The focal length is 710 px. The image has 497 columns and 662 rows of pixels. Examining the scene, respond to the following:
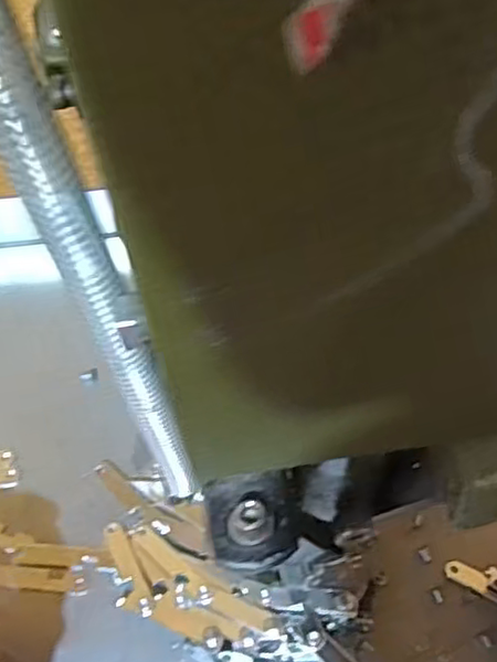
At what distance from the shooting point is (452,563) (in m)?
0.341

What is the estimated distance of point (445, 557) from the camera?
1.127 ft

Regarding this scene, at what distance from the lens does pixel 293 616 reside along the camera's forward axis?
31.7cm

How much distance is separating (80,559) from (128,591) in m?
0.031

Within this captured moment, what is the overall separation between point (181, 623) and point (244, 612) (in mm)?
30

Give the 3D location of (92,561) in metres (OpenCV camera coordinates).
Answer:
(-0.077, 0.115, 0.354)

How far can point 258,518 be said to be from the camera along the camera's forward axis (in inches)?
7.73

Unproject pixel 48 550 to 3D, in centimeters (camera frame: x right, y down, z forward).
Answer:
(-9.9, 11.0, 35.9)

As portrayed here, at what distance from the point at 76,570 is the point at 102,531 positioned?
2.2 centimetres

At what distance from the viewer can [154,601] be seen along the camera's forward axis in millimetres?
331

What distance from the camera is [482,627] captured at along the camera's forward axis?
0.321 metres

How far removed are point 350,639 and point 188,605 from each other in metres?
0.078

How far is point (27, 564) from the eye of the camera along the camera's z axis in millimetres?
355

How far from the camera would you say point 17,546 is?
36.0 centimetres

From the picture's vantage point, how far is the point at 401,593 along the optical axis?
33.5 centimetres

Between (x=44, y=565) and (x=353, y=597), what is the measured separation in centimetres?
15.3

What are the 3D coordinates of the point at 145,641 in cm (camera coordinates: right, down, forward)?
(-4.8, 14.5, 32.9)

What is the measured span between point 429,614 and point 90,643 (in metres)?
0.160
